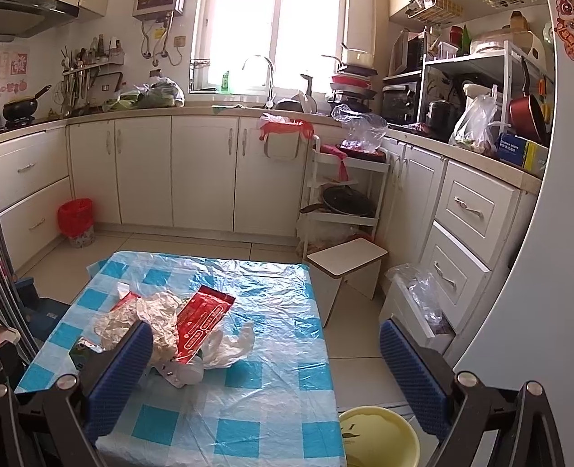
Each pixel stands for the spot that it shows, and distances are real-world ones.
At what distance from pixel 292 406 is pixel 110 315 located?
12.38 inches

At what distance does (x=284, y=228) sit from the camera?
5.275ft

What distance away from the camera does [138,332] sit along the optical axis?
3.69 inches

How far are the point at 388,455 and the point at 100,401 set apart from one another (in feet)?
2.31

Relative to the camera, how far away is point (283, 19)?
158.4 centimetres

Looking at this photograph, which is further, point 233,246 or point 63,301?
point 233,246

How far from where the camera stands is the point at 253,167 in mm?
1449

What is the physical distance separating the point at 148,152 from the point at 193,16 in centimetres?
112.8

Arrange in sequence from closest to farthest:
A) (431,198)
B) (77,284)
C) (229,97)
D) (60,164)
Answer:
(431,198) < (77,284) < (60,164) < (229,97)

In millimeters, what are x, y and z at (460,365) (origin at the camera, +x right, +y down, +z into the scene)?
(374, 270, 457)

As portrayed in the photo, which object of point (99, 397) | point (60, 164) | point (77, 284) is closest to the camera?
point (99, 397)

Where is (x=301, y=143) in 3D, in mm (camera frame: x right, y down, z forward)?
(80, -468, 1395)

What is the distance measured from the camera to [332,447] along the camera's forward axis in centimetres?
27.4

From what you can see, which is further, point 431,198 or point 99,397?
point 431,198

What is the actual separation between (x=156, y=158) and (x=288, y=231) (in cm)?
86.8

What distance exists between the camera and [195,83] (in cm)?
176.0

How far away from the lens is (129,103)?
1280 millimetres

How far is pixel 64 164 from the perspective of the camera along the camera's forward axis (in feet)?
4.24

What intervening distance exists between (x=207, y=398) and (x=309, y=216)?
1.06 meters

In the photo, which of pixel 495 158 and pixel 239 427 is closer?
pixel 239 427

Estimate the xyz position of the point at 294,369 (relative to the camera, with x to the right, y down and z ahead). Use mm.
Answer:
(14, 213, 401)

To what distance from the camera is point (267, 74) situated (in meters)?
1.72

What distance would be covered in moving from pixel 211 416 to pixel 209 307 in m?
0.17
